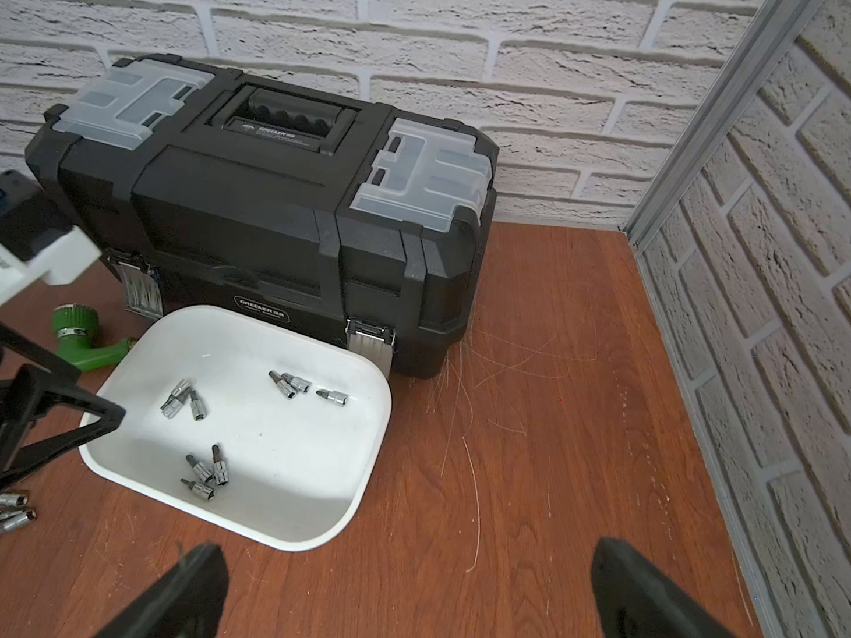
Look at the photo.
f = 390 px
How much does the wrist need to advance for the fingertips to be even with the black toolbox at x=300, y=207? Round it.
Around 0.26 metres to go.
Alignment to the black toolbox, two components please: lateral and vertical. Round it.
0.09 metres to the left and 0.04 metres up should do it.
In the approach direction, what's the distance between the fingertips and the white storage box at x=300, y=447? Round it.
It's 0.24 metres.
Is the white storage box rightward of where the gripper currently is? Return a boolean.
False
